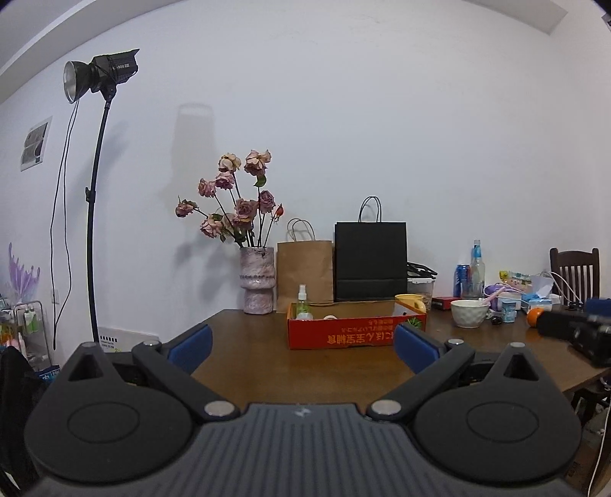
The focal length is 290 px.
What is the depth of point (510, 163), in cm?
103.4
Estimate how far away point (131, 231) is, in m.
1.156
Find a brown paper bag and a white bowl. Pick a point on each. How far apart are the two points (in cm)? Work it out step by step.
Brown paper bag: at (302, 263), depth ≈ 104.5 cm
White bowl: at (467, 313), depth ≈ 69.2 cm
Difference in the image plane ≈ 48.3 cm
Depth difference = 104.5 - 69.2 = 35.3 cm
Straight-line distance = sqrt(difference in the image plane^2 + depth difference^2) = sqrt(48.3^2 + 35.3^2) = 59.8 cm
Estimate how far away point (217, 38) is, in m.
1.129
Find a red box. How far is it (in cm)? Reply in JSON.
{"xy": [361, 323], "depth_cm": 62.0}
